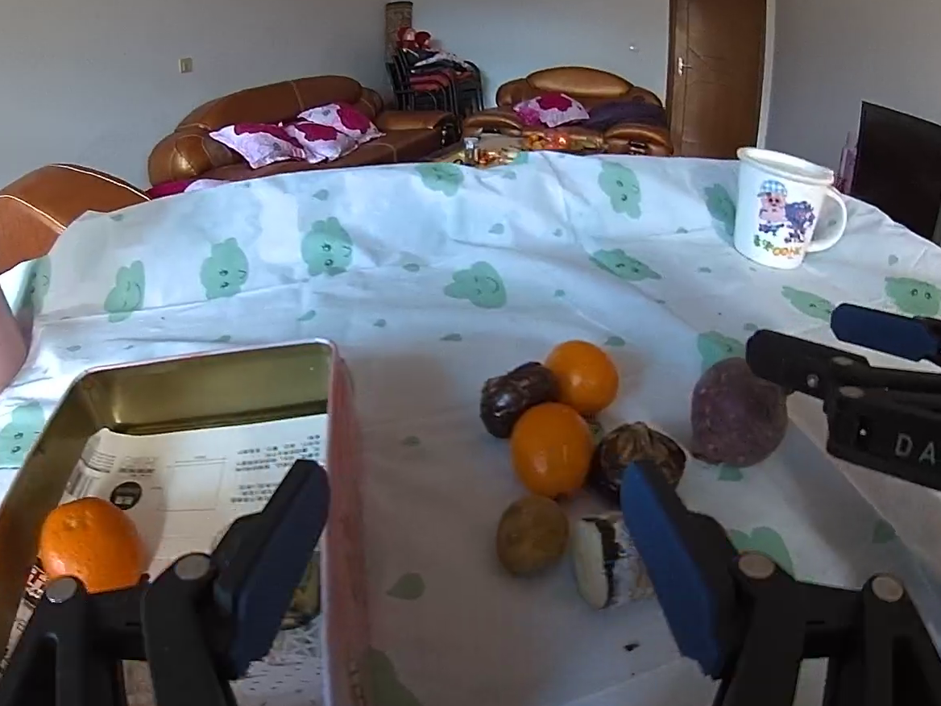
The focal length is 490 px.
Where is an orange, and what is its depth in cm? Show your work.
Location: (552, 444)
Opposite edges: (510, 437), (589, 461)
Size in the image = sqrt((589 - 510)^2 + (461 - 437)^2) = 83 px
Physical size: about 3.3 cm
Distance from the camera = focal length * physical size / size in the image = 490 * 3.3 / 83 = 19.5 cm
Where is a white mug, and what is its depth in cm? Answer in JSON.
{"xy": [785, 189], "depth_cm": 35.1}
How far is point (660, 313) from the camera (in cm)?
30.3
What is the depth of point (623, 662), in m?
0.132
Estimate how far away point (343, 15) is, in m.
3.353
